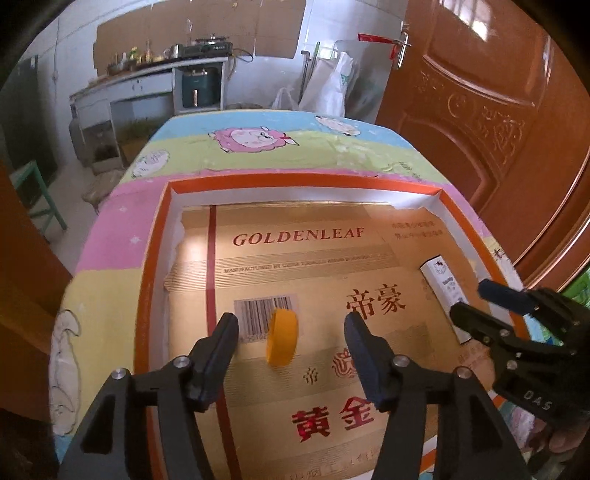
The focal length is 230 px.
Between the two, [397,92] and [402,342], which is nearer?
[402,342]

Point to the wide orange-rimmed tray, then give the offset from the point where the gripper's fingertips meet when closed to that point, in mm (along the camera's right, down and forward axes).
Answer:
(302, 182), offset (9, -102, 63)

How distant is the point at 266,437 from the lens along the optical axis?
93mm

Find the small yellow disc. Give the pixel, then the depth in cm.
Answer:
[282, 337], 10.0 cm

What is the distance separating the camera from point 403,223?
21.4 cm

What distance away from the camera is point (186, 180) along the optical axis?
0.165 m

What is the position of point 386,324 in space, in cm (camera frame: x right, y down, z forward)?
(6.5, 4.6, 14.3)

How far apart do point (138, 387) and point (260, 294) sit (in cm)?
9.6

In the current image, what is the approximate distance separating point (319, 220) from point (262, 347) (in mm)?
119

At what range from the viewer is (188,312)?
130 millimetres

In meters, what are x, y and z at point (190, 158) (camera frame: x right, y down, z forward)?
(-0.131, -0.128, 0.250)

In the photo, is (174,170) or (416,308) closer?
(416,308)

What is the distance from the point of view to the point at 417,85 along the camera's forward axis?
556mm

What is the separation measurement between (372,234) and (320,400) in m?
0.146

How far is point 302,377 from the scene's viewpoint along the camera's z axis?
0.382 ft

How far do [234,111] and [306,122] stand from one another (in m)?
0.157

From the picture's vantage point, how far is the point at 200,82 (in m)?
1.067

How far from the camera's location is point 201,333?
0.403ft

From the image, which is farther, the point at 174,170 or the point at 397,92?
the point at 397,92
